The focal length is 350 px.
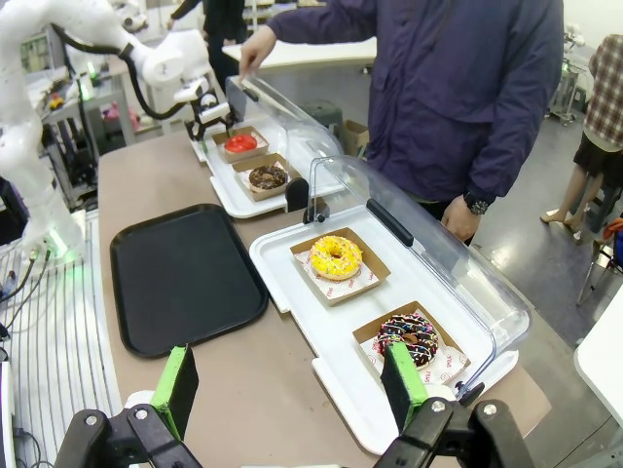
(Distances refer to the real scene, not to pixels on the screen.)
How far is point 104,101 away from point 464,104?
1.934 metres

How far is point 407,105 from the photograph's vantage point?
2.306 feet

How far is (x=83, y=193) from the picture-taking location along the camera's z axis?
206.9 centimetres

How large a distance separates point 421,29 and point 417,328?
1.834 feet

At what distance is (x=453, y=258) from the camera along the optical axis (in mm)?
429

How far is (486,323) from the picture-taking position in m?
0.363

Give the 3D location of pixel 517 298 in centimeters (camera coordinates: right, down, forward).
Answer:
(27.0, 7.6, 40.6)

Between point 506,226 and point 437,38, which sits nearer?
point 437,38

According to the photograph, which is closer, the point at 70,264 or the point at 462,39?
the point at 462,39

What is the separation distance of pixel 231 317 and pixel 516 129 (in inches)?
23.91

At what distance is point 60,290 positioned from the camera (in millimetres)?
747

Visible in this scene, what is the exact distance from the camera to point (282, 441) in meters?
0.421

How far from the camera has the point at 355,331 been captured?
51.9 centimetres

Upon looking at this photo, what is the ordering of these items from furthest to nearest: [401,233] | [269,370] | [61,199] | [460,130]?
[61,199], [460,130], [269,370], [401,233]

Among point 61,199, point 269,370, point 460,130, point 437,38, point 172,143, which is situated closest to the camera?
point 269,370

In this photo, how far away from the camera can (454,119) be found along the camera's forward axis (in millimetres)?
638

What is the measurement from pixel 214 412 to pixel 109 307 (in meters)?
0.288

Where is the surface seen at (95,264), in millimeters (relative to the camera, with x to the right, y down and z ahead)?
(-576, 63, 817)

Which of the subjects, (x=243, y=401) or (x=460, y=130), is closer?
(x=243, y=401)

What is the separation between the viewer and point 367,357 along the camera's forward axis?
49.4 centimetres

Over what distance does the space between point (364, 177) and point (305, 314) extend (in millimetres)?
241

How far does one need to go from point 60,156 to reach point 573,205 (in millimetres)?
3354

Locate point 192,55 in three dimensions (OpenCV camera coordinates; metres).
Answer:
(-0.294, -0.456, 0.748)
